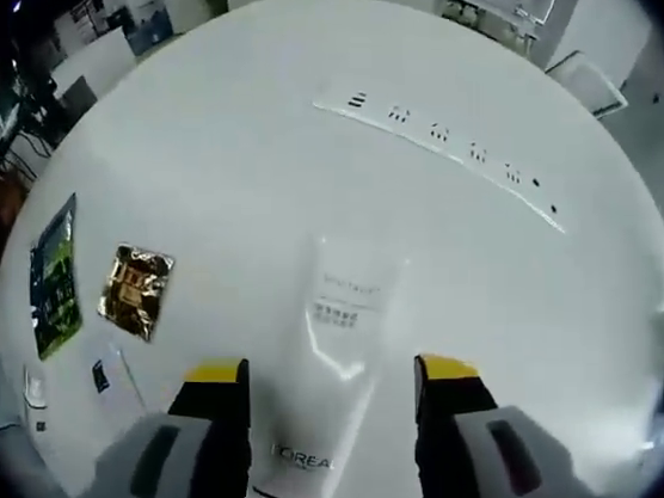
> Where along the depth axis is the power strip near (x=454, y=147), counting from the camera, in meters?
0.197
> Where along the depth axis is the spot at (x=216, y=277), counting from the camera, in meters?
0.149
> Where along the depth axis is the white table near (x=251, y=141), counting from the camera, in meters?
0.191
